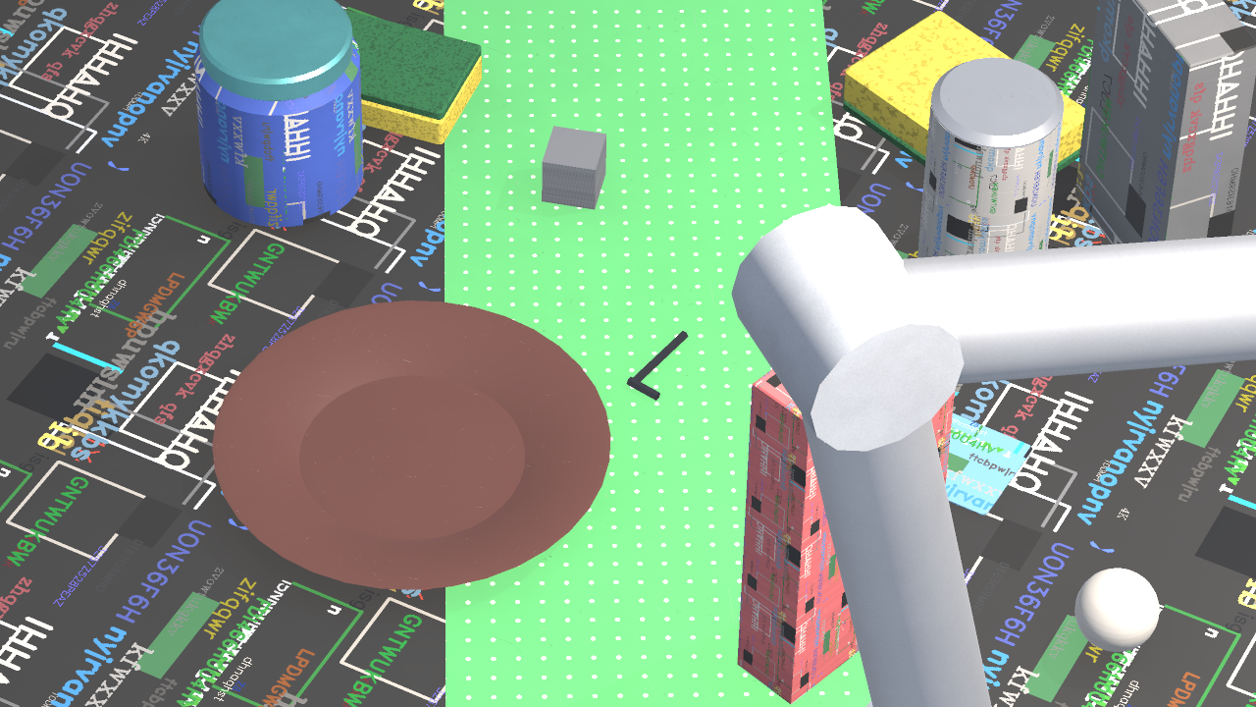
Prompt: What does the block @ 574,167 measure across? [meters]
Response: 0.03 m

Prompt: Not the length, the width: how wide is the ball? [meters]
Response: 0.04 m

